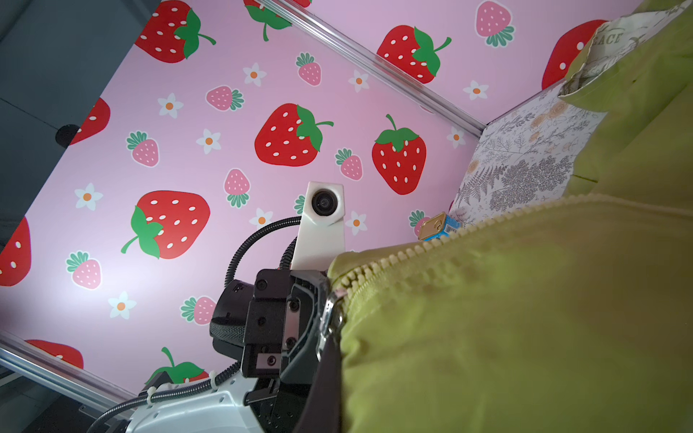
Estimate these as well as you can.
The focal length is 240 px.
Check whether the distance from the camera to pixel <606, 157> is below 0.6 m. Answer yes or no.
Yes.

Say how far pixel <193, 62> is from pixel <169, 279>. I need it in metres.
It's about 0.548 m.

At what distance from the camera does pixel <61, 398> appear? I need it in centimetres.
About 60.0 cm from the camera.

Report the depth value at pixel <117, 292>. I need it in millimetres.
That's 601 mm.

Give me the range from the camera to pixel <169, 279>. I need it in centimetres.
Its depth is about 61.8 cm.

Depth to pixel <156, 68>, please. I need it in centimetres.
Looks like 65.4 cm.

